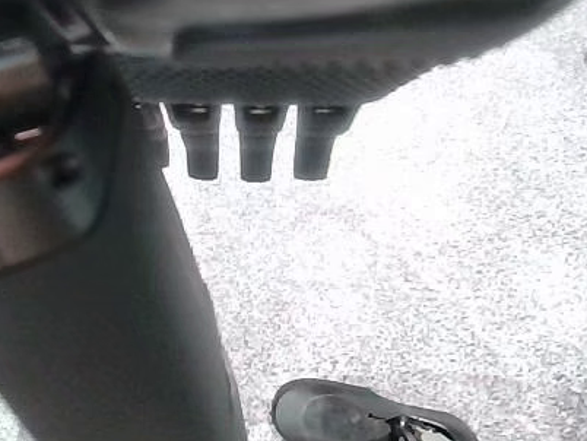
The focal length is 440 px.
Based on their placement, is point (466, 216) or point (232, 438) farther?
point (466, 216)

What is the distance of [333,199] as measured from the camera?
47.2 centimetres

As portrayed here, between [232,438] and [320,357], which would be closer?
[232,438]

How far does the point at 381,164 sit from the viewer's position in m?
0.480

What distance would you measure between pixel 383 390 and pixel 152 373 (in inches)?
16.50

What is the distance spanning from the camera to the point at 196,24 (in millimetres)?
55

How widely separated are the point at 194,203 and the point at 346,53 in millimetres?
414

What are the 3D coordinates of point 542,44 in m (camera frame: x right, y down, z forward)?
(0.262, -0.189, 0.512)

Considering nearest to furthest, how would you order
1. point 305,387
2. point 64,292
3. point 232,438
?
point 64,292
point 232,438
point 305,387

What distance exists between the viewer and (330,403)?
42.4cm

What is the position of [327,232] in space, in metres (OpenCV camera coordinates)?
(0.034, 0.013, 0.466)

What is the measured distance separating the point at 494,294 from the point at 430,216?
9.5cm

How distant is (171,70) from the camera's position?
0.226ft

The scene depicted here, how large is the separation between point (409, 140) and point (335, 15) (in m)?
0.449

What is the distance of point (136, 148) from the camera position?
61mm

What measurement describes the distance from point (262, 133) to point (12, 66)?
0.100 meters

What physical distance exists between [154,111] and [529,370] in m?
0.462

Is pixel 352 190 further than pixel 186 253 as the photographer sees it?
Yes

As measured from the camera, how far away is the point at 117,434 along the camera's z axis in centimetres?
7.2

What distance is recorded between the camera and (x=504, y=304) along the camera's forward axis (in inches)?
18.45

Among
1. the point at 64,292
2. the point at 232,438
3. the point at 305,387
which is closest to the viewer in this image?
the point at 64,292

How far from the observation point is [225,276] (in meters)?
0.454

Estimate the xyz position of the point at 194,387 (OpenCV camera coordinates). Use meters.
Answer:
(-0.017, 0.029, 0.076)
